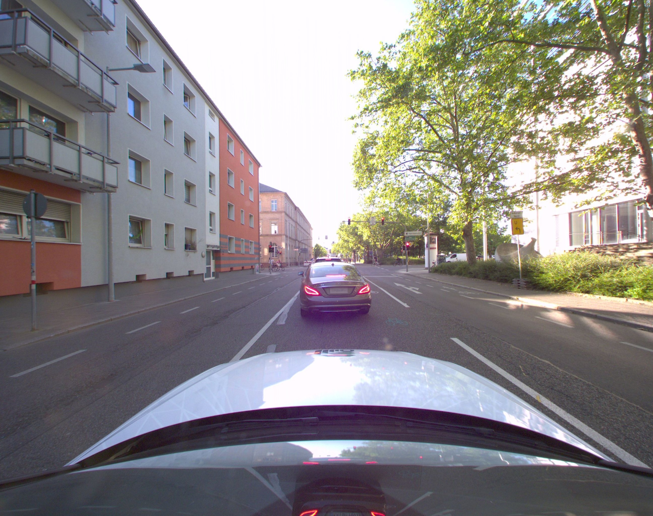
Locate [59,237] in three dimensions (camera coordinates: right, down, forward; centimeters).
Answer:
(-906, -61, 816)

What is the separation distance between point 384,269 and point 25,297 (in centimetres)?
2885

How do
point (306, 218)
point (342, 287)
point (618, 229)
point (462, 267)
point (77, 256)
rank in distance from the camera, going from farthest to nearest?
point (306, 218), point (618, 229), point (462, 267), point (77, 256), point (342, 287)

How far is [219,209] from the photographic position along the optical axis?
18.3 m

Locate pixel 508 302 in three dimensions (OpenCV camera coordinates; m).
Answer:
(6.12, 1.57, 8.44)

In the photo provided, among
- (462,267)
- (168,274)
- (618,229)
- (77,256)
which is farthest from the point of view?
(618,229)

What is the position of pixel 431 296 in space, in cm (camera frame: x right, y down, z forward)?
(404, 157, 979)

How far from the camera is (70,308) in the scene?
787cm

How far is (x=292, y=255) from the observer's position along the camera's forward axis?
53.1m

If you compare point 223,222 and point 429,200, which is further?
point 429,200

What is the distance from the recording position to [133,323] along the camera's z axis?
20.8ft

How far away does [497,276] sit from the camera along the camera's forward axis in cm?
1317

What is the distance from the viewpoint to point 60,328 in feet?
19.2

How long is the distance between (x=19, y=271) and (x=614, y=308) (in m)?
16.2

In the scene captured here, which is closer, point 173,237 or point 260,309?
point 260,309

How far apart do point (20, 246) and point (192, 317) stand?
4.93 metres

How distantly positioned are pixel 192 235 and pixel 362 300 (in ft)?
44.0

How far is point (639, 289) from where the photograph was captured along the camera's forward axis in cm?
709

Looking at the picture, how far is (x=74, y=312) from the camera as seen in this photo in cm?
740

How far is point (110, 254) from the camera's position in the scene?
29.7ft

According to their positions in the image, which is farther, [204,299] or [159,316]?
[204,299]

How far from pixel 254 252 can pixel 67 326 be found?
20.2m

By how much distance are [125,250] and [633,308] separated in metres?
16.9
